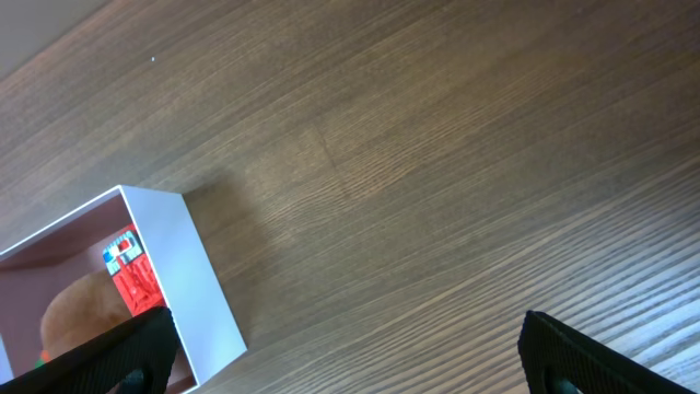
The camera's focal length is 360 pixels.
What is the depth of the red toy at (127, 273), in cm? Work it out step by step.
True size ~ 3.9 cm
Edges: (114, 279), (150, 263)
Size in pixels = sqrt((150 - 114)**2 + (279 - 263)**2) = 39 px
Depth = focal length * true size / size in pixels = 360 * 3.9 / 39 = 36.0 cm
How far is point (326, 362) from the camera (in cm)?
36.2
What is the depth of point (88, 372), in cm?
6.4
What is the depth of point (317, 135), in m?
0.387
